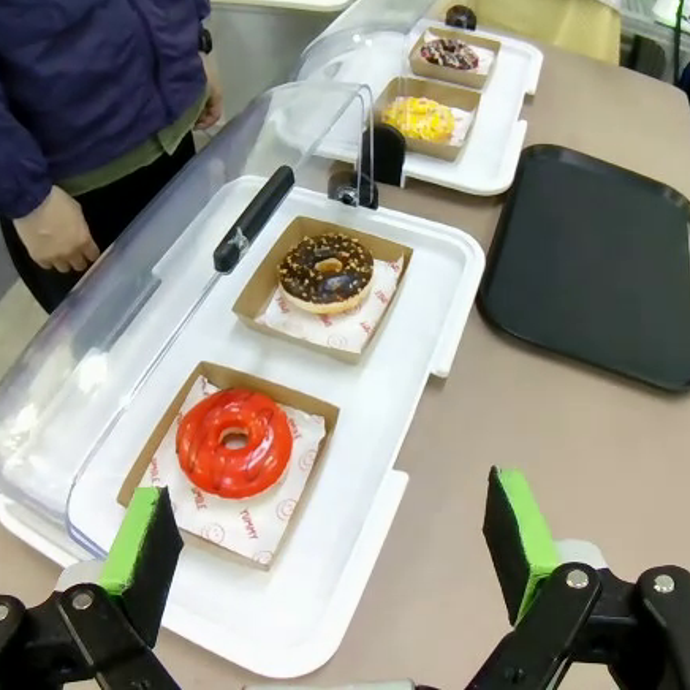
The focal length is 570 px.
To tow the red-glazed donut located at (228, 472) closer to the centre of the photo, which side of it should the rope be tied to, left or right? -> Right
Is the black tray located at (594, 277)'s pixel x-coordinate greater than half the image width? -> Yes
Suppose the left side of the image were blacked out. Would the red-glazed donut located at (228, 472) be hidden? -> Yes
